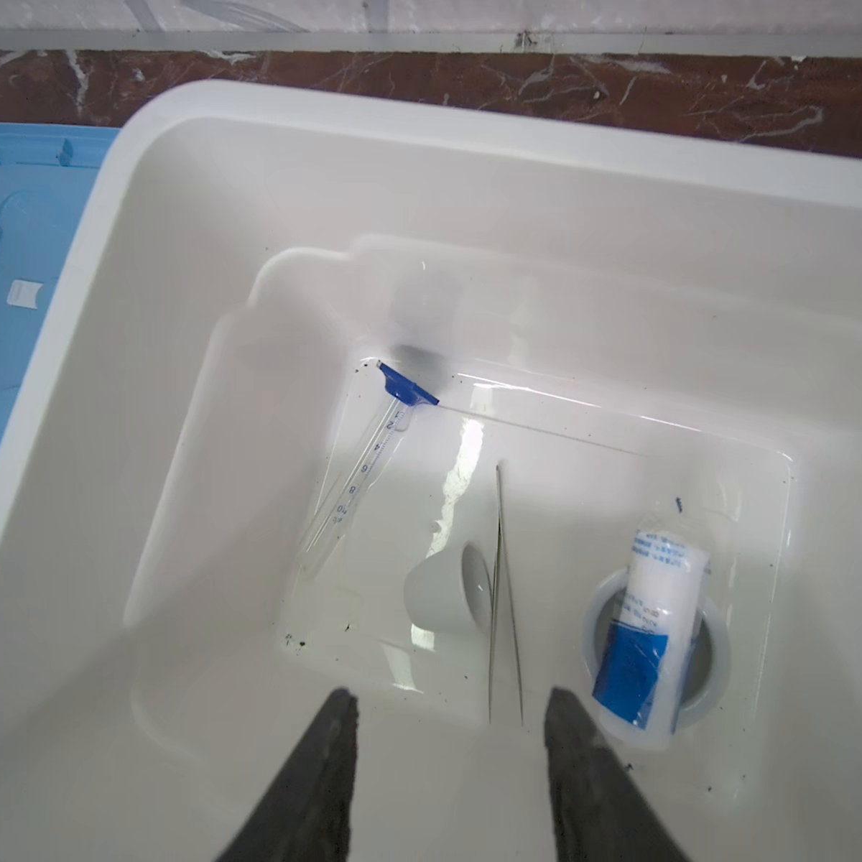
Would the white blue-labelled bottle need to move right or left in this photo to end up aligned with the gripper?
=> Left.
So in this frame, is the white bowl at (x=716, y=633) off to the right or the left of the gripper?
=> Right.
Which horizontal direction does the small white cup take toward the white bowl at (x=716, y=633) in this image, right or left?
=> Right.
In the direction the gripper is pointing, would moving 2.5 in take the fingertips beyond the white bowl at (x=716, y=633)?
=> No.
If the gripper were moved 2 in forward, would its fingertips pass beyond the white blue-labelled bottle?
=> No.
